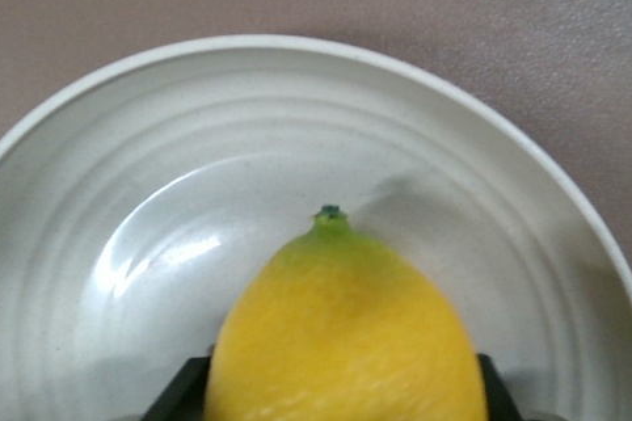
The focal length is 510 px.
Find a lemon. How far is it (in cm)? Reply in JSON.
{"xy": [345, 388], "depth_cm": 10.2}
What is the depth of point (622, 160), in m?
0.138
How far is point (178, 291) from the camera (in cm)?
14.9
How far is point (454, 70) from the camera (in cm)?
14.0
